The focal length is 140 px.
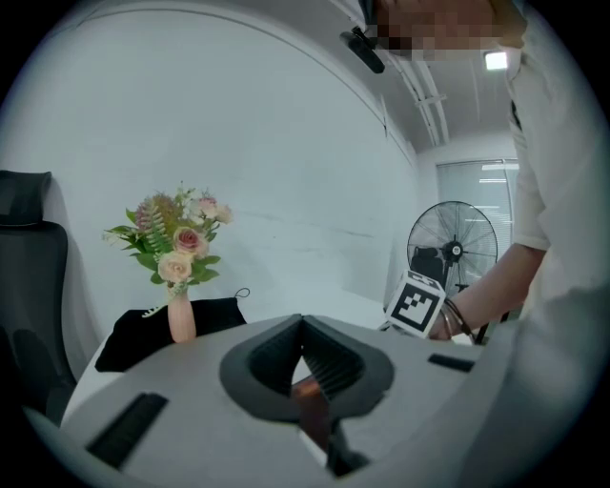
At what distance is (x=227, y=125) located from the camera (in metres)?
0.358

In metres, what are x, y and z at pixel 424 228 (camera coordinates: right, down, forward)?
(1.002, -0.134, 1.002)

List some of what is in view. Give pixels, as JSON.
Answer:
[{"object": "fan", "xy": [456, 250]}]

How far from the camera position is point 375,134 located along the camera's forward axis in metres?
0.930

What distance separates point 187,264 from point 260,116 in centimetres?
57.2

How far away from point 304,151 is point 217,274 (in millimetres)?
567

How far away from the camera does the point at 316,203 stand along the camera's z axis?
0.605 metres

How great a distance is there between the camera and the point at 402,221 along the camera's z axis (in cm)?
132.4

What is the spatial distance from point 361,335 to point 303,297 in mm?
558

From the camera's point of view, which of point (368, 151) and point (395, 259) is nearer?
point (368, 151)

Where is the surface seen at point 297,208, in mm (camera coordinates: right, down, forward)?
(-29, -140, 548)

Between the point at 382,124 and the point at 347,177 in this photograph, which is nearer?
the point at 347,177

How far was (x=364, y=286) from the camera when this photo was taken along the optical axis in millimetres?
912

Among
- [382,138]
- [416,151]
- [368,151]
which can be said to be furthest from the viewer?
[416,151]

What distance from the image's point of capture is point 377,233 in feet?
3.171

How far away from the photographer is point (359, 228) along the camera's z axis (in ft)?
2.675

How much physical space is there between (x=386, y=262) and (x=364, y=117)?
1180 mm

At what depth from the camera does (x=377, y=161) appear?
3.102 ft
